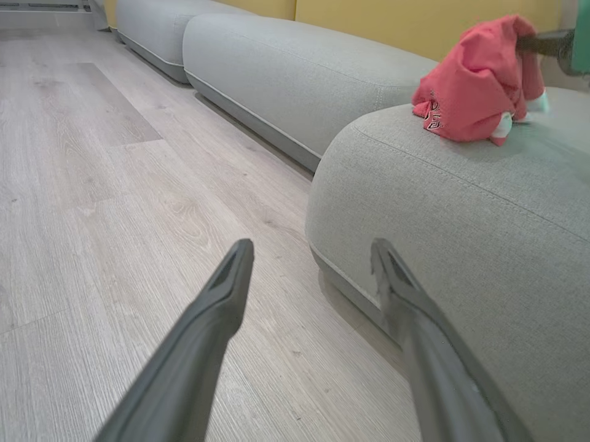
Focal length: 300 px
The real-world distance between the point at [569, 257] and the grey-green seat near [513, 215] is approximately 2.5 inches.
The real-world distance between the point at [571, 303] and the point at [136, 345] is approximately 22.9 inches.
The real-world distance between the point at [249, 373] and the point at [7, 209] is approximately 27.6 inches.
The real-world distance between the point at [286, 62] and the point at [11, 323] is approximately 34.2 inches.
